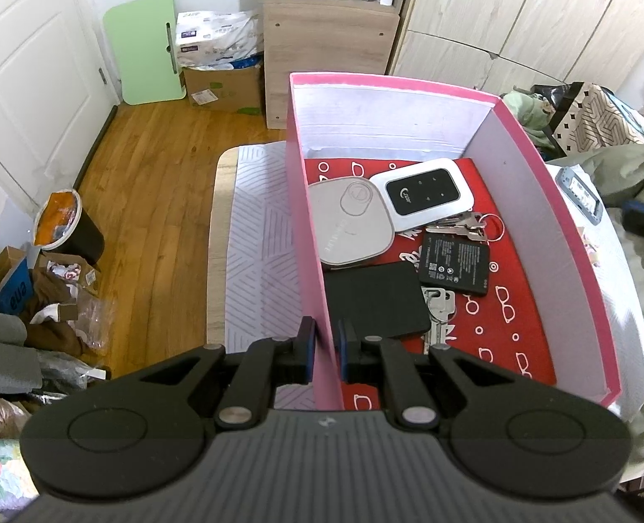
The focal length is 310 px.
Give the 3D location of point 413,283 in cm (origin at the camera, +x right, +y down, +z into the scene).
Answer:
(7.2, 1.7, 24.1)

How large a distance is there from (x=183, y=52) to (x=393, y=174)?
1.17 meters

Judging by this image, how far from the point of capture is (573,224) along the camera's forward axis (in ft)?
0.62

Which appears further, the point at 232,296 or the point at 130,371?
the point at 130,371

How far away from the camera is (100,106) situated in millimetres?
1143

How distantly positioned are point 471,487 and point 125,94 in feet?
6.14

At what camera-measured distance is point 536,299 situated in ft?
0.79

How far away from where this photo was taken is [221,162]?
308 millimetres

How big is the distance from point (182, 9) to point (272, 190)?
4.470ft

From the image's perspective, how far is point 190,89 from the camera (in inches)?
46.52

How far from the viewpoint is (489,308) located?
24.2 centimetres

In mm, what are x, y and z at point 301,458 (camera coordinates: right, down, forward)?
(-4, 36, 49)

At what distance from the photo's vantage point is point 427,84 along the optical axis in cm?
23.5

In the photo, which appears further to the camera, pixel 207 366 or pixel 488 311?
pixel 488 311

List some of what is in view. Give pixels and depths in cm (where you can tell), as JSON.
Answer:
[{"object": "green board", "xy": [144, 47], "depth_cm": 103.6}, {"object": "grey square case", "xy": [350, 219], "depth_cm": 25.0}, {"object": "pink box", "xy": [551, 228], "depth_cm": 21.5}, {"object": "ring", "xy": [467, 226]}, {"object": "white pocket router", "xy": [425, 192], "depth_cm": 28.0}, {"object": "black battery", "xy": [455, 259], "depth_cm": 25.7}]

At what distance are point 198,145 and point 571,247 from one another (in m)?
1.35

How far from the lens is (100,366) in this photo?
826 mm

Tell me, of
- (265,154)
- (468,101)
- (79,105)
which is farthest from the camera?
(79,105)
